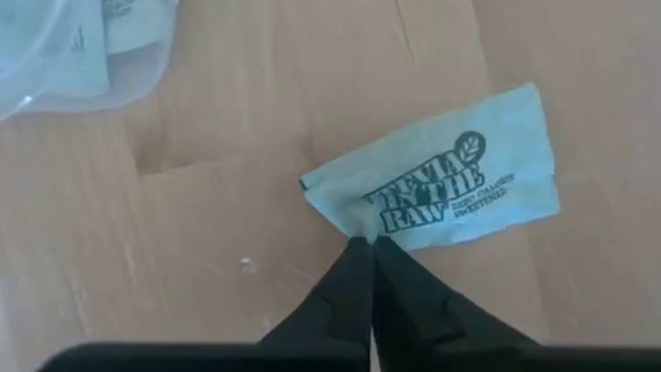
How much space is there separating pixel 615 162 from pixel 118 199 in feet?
0.413

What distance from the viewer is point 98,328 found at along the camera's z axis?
0.111 metres

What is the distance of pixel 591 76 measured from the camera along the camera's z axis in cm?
10.4

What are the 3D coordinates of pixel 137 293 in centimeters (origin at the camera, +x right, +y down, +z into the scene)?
(-5.1, 2.8, 11.1)

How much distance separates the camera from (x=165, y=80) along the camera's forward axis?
108 mm

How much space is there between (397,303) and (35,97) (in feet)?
0.341

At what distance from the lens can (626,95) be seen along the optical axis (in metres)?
0.103

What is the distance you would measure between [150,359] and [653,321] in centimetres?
12.1

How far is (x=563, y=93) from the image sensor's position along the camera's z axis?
0.342 feet

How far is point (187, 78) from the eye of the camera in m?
0.108

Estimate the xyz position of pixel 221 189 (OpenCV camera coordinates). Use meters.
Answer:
(-0.028, 0.001, 0.109)

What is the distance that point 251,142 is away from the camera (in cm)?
10.8

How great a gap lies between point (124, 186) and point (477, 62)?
0.094 meters

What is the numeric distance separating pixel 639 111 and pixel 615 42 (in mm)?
18

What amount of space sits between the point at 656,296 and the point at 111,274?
139 millimetres

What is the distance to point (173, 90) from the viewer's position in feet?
0.355

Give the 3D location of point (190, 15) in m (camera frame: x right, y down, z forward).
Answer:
(-0.035, -0.043, 0.108)

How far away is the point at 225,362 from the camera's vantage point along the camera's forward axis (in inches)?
1.31
